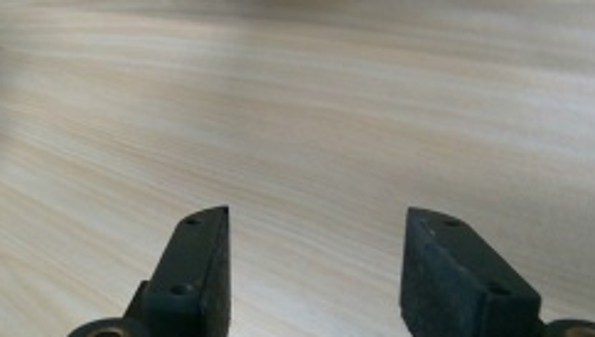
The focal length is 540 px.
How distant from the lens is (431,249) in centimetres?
8.9

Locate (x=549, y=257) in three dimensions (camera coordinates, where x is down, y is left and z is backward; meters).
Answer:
(0.027, -0.075, -0.161)

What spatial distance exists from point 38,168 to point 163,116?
9.9 cm

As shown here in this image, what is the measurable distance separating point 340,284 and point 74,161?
0.580ft

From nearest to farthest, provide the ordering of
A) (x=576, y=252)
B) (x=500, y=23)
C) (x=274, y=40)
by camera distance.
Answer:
1. (x=576, y=252)
2. (x=500, y=23)
3. (x=274, y=40)

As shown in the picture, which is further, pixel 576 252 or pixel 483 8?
pixel 483 8

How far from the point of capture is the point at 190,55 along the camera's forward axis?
0.871 ft

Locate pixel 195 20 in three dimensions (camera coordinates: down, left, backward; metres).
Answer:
(-0.073, 0.051, -0.270)

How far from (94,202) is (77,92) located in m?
0.073

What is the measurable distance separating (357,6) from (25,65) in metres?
0.234

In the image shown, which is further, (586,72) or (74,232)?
(74,232)

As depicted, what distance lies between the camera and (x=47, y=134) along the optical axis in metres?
0.311

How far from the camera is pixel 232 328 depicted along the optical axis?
0.210m

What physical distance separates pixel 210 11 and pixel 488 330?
0.752 feet

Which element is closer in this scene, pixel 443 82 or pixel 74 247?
pixel 443 82

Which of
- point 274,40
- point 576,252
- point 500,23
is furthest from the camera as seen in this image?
point 274,40

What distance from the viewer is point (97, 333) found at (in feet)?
0.223

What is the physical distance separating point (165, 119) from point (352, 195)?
0.112 metres

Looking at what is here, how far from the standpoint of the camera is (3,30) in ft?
1.213

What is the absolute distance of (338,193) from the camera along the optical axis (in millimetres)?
203

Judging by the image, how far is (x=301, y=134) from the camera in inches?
8.62

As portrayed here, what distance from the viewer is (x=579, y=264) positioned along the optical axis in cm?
15.6

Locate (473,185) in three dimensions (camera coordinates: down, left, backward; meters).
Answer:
(0.006, -0.057, -0.178)
